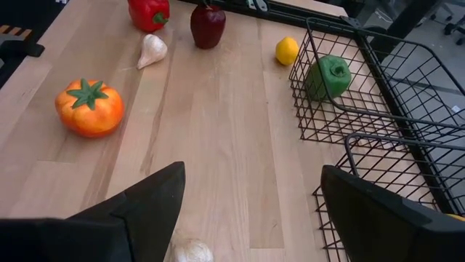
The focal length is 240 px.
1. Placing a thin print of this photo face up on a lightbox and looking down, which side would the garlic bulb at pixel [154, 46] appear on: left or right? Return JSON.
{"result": "left"}
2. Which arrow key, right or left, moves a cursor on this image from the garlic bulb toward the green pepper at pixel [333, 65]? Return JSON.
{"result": "right"}
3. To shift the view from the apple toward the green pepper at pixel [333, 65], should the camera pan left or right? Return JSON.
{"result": "right"}
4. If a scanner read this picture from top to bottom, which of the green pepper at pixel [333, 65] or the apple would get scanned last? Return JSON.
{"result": "the green pepper"}
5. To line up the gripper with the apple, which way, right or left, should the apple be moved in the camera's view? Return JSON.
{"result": "right"}
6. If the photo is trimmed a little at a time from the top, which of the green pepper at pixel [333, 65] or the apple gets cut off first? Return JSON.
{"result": "the apple"}
